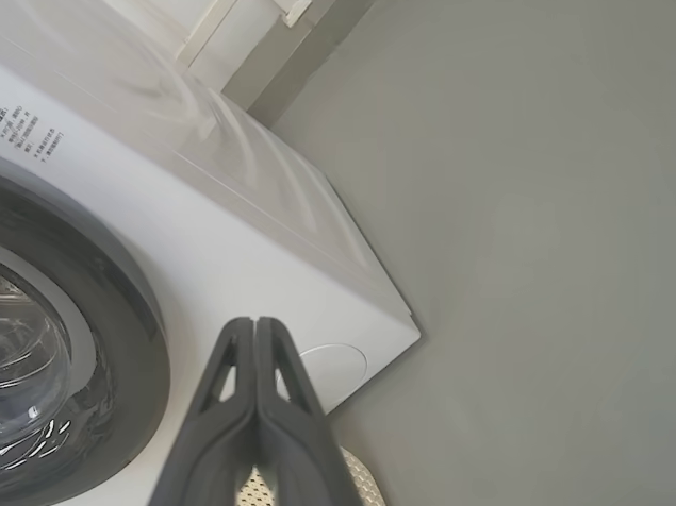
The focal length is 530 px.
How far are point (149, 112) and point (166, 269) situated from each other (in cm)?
14.7

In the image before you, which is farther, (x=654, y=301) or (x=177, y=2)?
(x=177, y=2)

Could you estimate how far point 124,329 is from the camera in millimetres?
412

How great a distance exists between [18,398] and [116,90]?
332mm

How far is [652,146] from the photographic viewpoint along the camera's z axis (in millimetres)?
538

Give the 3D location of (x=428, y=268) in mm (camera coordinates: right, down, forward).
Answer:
(103, 19, 659)

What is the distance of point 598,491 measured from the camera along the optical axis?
434mm

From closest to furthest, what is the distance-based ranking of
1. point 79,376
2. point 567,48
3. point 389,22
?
point 79,376 < point 567,48 < point 389,22

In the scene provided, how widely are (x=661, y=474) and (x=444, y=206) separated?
1.197 feet

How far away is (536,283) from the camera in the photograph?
55.4 cm

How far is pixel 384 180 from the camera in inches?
31.41

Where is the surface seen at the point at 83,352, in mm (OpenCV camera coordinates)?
(-231, 91, 439)

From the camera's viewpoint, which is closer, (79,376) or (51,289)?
(51,289)

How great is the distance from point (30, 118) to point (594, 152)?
20.93 inches

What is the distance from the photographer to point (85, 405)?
1.555 ft

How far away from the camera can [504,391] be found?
20.62 inches

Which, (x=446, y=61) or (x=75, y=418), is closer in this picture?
(x=75, y=418)

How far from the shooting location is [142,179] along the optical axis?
0.383 metres

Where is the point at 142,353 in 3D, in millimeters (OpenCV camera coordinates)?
(-171, 89, 431)

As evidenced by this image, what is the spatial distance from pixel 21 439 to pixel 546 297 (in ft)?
1.807

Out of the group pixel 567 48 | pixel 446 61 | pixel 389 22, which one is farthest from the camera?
pixel 389 22

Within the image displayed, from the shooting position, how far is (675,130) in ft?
1.739

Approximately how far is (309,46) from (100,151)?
789mm
